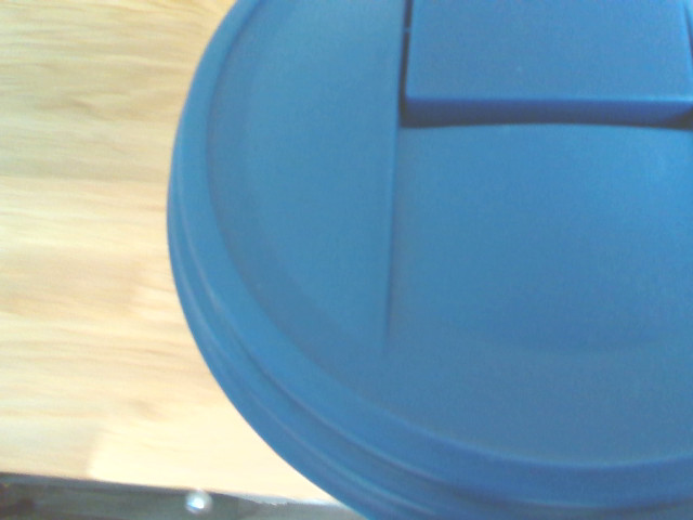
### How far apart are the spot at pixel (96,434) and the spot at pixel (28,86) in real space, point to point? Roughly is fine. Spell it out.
Two hundred seventy-one millimetres

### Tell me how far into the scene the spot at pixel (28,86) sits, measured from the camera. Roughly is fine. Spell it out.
Five hundred one millimetres

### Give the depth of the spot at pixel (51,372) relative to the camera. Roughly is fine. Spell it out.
Four hundred twenty millimetres

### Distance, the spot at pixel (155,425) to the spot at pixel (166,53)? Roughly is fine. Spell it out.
Two hundred seventy-six millimetres

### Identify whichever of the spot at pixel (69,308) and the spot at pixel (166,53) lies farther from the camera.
The spot at pixel (166,53)

